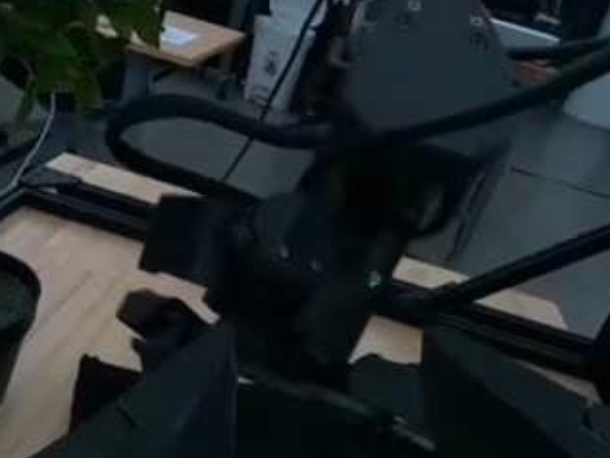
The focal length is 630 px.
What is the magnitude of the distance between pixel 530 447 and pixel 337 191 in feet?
0.677

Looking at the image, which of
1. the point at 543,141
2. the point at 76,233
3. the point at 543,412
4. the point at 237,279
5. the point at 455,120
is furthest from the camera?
the point at 543,141

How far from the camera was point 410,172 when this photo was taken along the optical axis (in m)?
0.245

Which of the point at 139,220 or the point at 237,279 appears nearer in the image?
the point at 237,279

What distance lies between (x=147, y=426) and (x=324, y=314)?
0.188 m

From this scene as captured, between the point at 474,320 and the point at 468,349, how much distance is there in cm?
70.7

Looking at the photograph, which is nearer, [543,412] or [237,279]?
[543,412]

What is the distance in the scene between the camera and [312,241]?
0.257 m

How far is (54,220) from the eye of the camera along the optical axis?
73.9cm

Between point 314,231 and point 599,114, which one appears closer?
point 314,231

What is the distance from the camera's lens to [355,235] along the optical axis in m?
0.273

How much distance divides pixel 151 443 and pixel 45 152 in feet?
10.312

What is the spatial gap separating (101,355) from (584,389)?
0.540 meters

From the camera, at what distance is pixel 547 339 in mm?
775

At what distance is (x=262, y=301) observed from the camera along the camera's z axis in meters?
0.248

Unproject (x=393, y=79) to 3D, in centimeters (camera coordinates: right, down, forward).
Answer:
(3.1, -5.2, 22.2)

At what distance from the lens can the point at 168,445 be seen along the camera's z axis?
64mm

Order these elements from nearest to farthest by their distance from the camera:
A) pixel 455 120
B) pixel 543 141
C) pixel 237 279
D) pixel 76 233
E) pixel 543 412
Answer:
pixel 543 412
pixel 455 120
pixel 237 279
pixel 76 233
pixel 543 141

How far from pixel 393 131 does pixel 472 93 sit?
0.111 feet

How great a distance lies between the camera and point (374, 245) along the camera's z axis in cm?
27.7

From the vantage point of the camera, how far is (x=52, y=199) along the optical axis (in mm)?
758

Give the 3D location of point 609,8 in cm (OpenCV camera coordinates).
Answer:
(250.1, -181.6, 531.1)

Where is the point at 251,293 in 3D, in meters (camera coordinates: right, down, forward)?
(-0.022, 0.026, 0.246)
